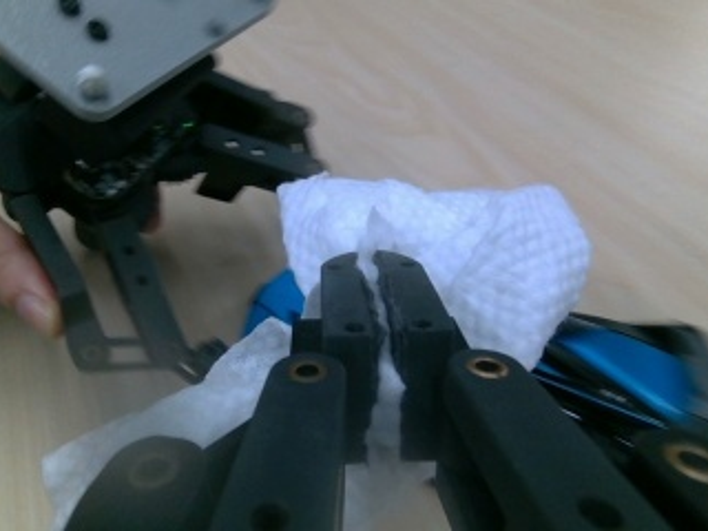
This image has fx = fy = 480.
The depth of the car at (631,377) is 14.1 cm.
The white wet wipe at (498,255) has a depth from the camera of 10.6 cm.
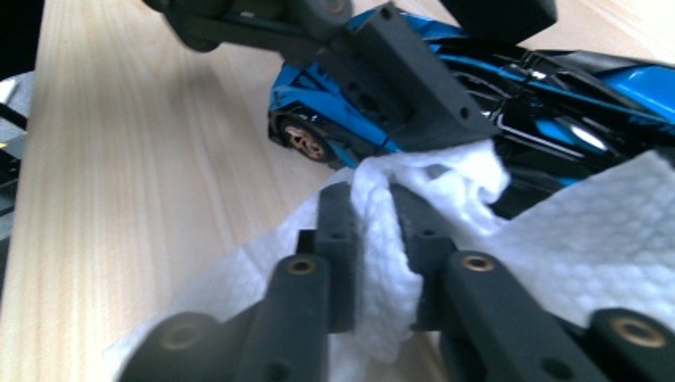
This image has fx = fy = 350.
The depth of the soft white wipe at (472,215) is 7.8 cm.
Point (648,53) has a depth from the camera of 13.5 cm.
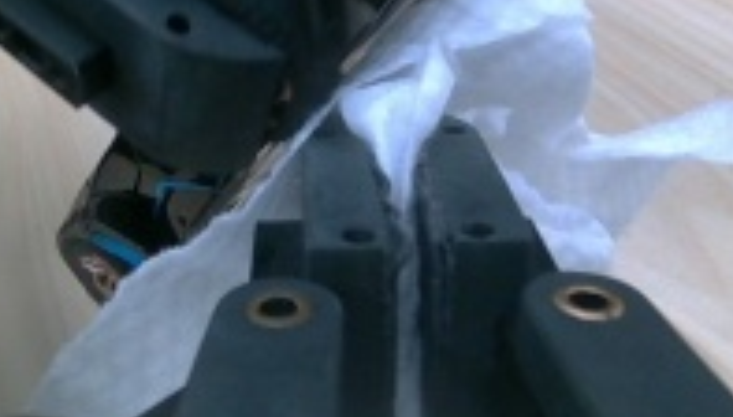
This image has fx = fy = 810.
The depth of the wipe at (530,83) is 12.0 cm.
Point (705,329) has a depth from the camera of 19.7 cm.
